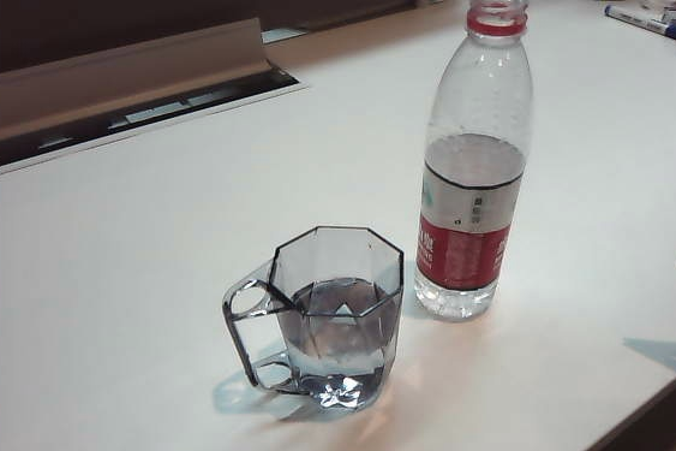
Q1. Say the depth of the bottle seen at column 479, row 129.
A) 51.5 centimeters B) 82.3 centimeters C) 32.2 centimeters
A1. C) 32.2 centimeters

Q2. How wide should I open the fingers to get around the mug seen at column 333, row 283?
A) 10.3 centimeters B) 17.6 centimeters C) 30.0 centimeters D) 51.1 centimeters
A2. A) 10.3 centimeters

Q3. Find the distance between the mug seen at column 333, row 283 and the bottle seen at column 479, row 129.
A) 9.2 centimeters B) 13.1 centimeters
A3. B) 13.1 centimeters

Q4. What's the distance to the mug seen at column 333, row 283 from the camera position?
A) 35.5 centimeters B) 163.3 centimeters C) 76.2 centimeters
A4. A) 35.5 centimeters

